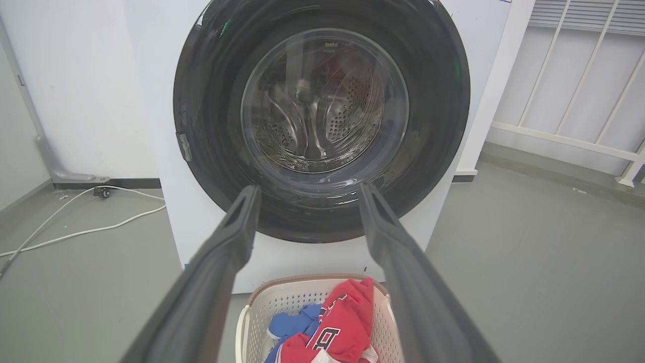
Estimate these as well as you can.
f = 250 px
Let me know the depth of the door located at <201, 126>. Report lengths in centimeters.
I'd say 39.4cm.

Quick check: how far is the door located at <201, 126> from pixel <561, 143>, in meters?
They're about 2.240m apart.

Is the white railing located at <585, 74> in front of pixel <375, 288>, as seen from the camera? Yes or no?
No.

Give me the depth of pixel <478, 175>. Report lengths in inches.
Approximately 55.3in.

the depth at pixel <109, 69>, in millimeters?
Maybe 851mm.

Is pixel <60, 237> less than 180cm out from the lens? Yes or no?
Yes.

